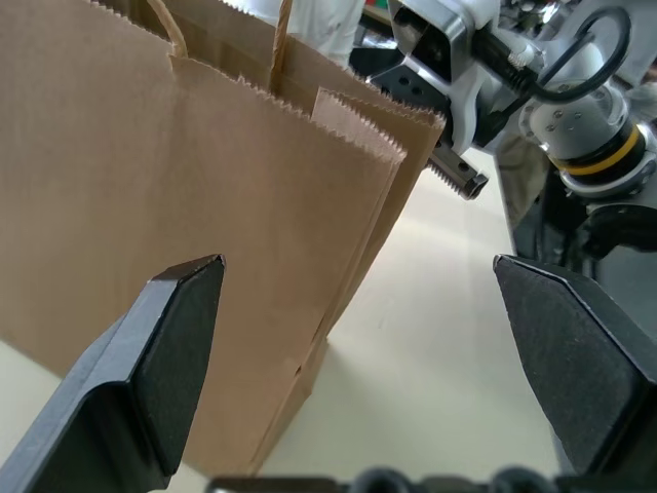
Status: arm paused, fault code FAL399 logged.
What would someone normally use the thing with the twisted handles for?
carrying shopping or other goods
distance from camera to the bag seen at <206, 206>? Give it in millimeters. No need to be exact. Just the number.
129
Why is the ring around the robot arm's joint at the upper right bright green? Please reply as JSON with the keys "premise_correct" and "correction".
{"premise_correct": false, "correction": "The ring around the robot arm's joint is yellow, not green."}
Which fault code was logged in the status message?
The logged fault code is FAL399.
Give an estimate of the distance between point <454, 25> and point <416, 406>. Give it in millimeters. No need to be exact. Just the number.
196
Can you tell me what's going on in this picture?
A brown paper bag stands on a pale tabletop between two dark gripper fingers, with another robot arm in the background.
